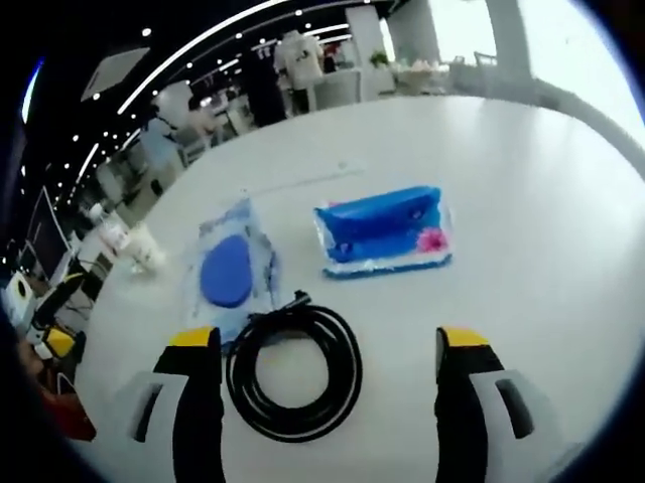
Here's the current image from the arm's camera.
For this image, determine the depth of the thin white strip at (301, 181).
About 0.359m.

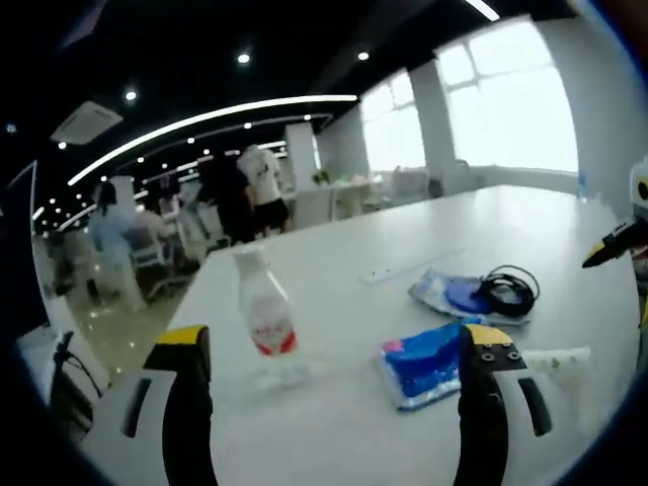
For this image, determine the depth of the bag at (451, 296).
About 0.308m.

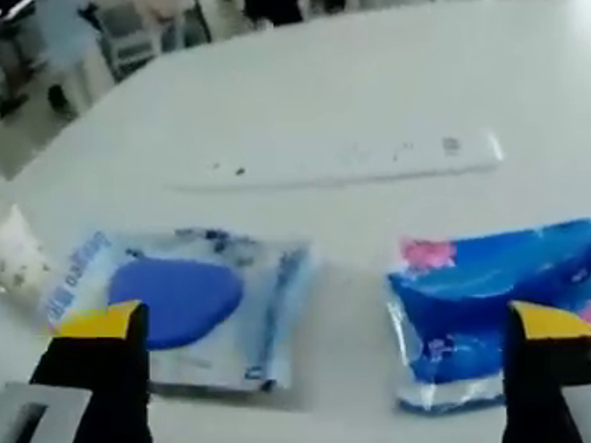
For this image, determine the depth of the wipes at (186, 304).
About 0.231m.

